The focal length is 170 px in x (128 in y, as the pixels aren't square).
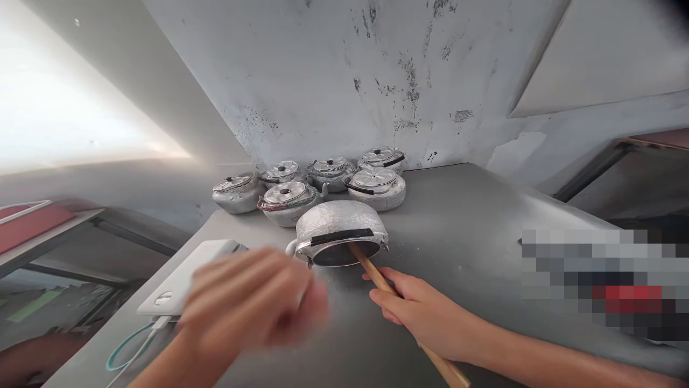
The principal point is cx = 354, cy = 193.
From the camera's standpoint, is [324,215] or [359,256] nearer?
[324,215]

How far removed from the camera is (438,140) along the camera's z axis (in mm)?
578

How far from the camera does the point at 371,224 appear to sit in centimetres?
25.1

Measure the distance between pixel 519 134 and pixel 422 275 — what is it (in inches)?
27.60

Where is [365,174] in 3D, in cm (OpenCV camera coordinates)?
(2.7, -6.1, 41.7)

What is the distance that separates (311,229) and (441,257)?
24.0 centimetres

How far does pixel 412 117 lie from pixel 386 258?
51.2cm

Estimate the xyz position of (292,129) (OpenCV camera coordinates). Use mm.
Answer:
(-185, -251, 509)

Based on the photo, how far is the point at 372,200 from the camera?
1.260 ft

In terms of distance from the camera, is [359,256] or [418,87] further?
[418,87]

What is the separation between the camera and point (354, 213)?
0.826 feet

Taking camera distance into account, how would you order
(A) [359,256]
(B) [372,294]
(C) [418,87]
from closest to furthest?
(B) [372,294] < (A) [359,256] < (C) [418,87]

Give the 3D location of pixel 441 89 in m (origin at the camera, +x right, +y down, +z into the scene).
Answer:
(0.233, -0.365, 0.453)

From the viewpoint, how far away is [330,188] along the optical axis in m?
0.50

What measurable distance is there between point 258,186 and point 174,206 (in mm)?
602

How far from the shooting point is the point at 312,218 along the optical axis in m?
0.26

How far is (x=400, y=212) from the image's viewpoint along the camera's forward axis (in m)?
0.41

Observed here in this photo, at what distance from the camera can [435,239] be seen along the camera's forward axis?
1.101 ft

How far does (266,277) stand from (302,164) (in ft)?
1.82

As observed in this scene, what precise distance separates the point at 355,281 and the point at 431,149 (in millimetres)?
581

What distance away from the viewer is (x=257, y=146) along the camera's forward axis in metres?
0.55

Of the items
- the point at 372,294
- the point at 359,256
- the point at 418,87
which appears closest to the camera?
the point at 372,294

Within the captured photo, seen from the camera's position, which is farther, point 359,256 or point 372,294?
point 359,256
